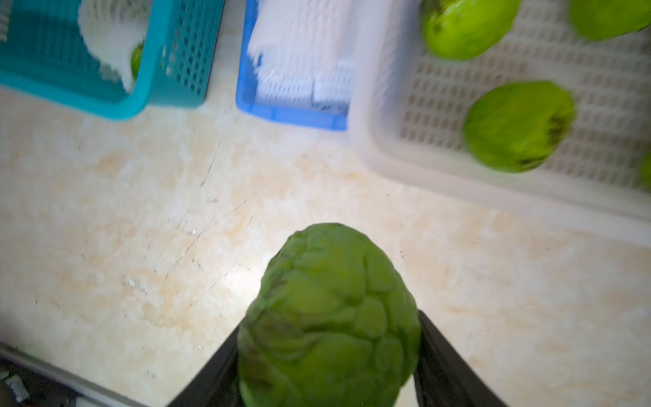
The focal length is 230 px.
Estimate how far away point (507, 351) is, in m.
0.246
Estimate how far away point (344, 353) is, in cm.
6.3
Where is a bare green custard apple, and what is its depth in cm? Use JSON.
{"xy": [329, 316], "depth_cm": 6.4}
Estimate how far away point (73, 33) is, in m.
0.299
